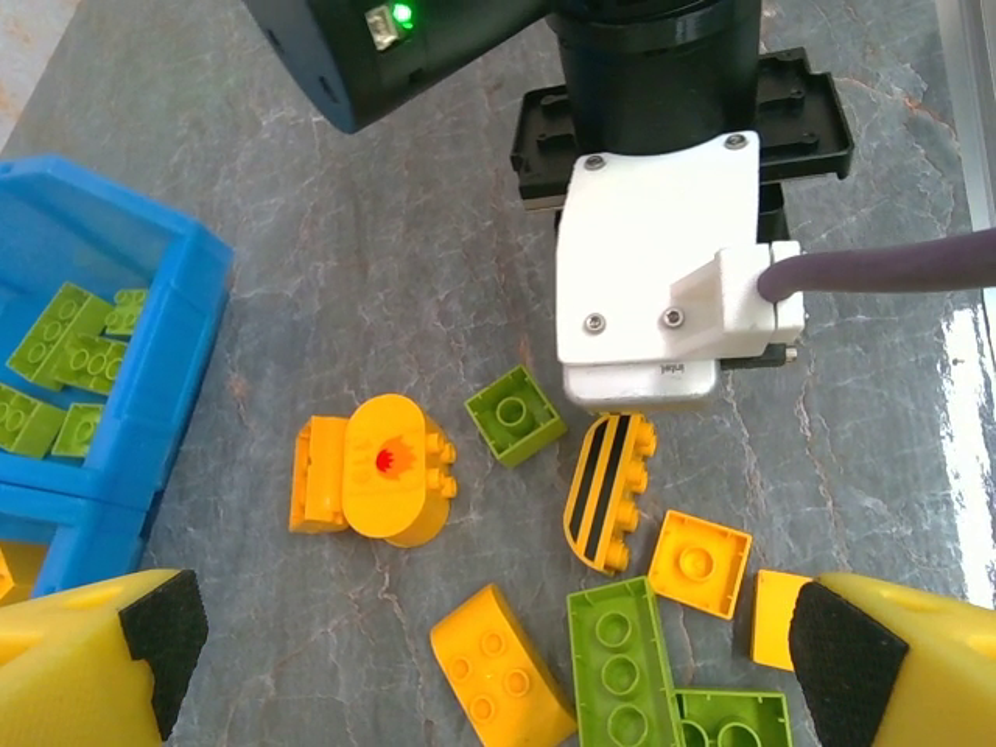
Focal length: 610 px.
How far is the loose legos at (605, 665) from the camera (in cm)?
21.0
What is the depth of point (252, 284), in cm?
37.6
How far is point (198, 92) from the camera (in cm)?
47.8
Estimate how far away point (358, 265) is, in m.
0.355
